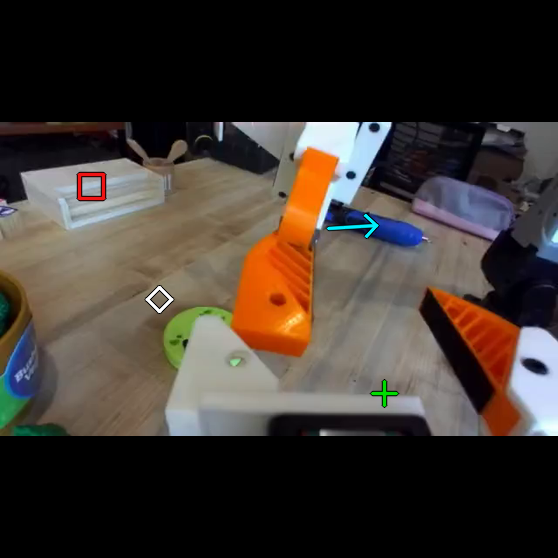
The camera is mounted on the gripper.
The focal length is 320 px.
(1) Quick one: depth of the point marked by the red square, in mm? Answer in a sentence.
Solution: The z-distance from the camera to the point marked by the red square is 537 millimeters.
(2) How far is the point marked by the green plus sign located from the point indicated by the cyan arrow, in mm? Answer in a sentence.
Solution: From the point marked by the green plus sign to the point indicated by the cyan arrow it is 400 millimeters.
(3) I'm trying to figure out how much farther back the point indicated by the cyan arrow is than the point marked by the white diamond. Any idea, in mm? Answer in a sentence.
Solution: Depth-wise, the point indicated by the cyan arrow exceeds the point marked by the white diamond by 246 millimeters.
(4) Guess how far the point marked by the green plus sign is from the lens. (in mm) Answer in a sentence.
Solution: From the lens, the point marked by the green plus sign is about 359 millimeters away.
